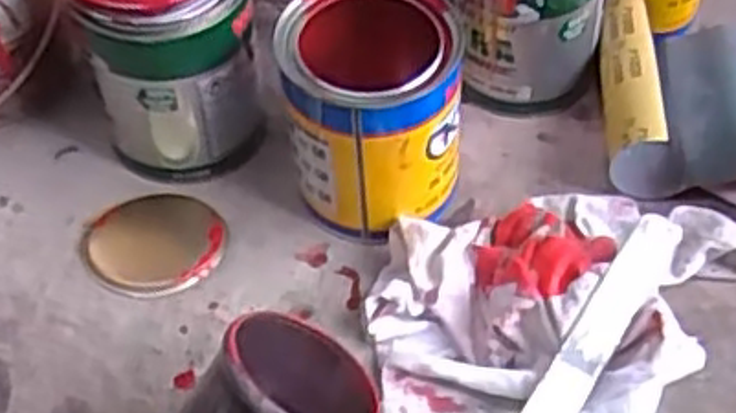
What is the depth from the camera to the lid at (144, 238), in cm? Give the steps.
Opposite edges: (79, 245), (225, 245)
True size parallel to the image plane ≈ 9.0 cm
Size in pixels = 225 - 79 = 146 px
Focal length ≈ 1050 px
Distance from the camera = focal length · true size / size in pixels = 1050 · 9.0 / 146 = 64.7 cm
